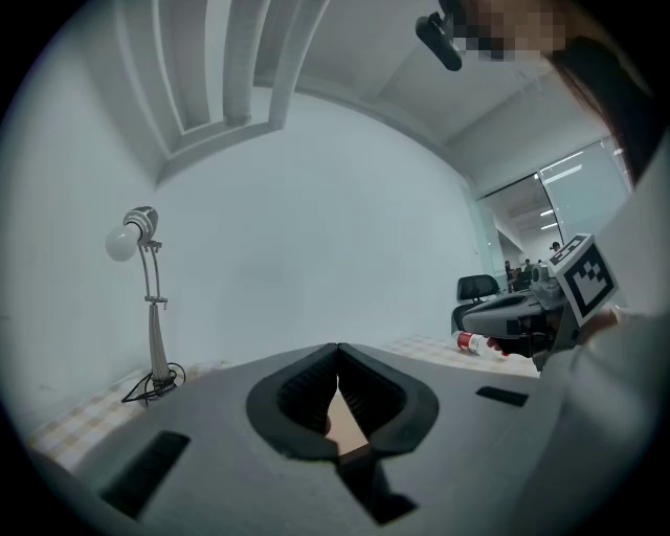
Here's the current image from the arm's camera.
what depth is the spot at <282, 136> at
Maybe 664 millimeters.
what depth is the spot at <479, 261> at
Maybe 1302 millimeters.
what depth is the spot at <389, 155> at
Maybe 977 millimeters.
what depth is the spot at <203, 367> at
Maybe 346 millimeters.
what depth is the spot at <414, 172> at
Maybe 1058 millimeters.
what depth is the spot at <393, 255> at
Maybe 783 millimeters.
